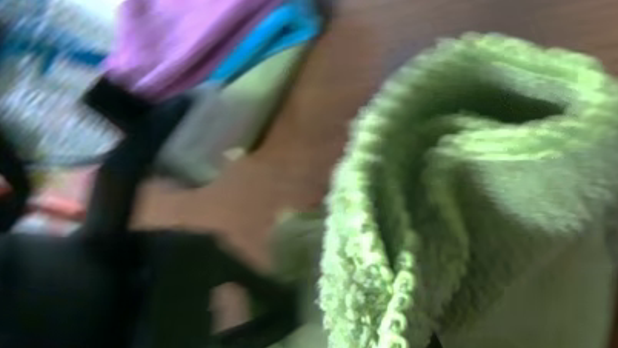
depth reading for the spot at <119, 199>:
203 mm.
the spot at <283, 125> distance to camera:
374 mm.
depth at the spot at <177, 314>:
184 mm.
